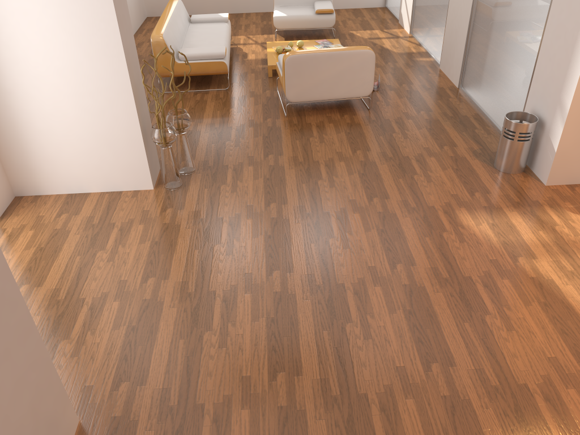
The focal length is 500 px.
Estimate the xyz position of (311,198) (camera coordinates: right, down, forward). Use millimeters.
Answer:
(167, -149, 3945)

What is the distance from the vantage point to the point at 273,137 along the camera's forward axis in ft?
15.9

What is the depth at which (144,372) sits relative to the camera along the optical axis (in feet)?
8.60

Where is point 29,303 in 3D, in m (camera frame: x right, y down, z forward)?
(-1.59, 0.53, 3.06)

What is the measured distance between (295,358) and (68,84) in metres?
2.51

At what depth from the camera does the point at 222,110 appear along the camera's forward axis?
17.8 ft

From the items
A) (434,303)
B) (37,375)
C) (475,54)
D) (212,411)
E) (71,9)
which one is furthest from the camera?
(475,54)

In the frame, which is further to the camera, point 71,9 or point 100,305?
point 71,9

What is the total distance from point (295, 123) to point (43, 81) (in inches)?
93.3

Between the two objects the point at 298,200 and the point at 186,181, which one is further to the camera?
the point at 186,181

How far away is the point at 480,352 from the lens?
8.77ft

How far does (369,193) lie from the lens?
13.0ft

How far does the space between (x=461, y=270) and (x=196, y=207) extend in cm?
198

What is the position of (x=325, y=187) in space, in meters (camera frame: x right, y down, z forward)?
(0.29, -0.25, 4.08)

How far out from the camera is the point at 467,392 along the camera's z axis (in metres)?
2.47

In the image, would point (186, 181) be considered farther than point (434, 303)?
Yes

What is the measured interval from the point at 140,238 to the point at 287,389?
5.44ft

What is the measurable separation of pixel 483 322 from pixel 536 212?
51.0 inches

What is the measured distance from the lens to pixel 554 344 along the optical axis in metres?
2.70

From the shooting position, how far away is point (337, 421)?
7.75 feet

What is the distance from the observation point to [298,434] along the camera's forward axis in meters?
2.31

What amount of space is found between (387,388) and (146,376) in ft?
4.05

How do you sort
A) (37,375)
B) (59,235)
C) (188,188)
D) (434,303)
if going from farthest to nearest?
(188,188) > (59,235) > (434,303) > (37,375)
